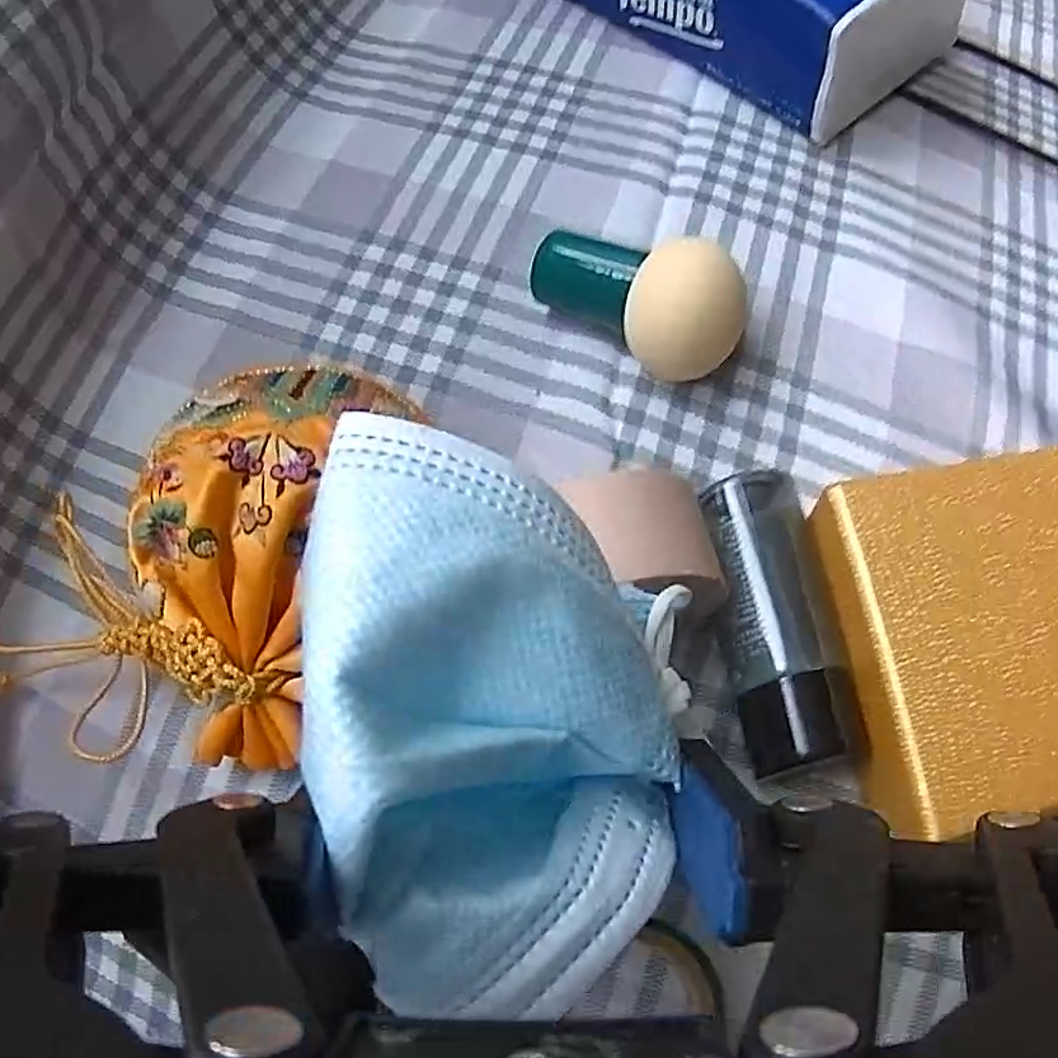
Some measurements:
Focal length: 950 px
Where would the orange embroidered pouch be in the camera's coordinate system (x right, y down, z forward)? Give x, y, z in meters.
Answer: (-0.064, 0.006, 0.197)
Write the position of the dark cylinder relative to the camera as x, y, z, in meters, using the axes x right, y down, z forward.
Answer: (0.053, 0.021, 0.208)
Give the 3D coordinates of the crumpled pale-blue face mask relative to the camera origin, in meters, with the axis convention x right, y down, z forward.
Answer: (-0.008, 0.021, 0.120)
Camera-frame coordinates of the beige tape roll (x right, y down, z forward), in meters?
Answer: (0.022, 0.000, 0.193)
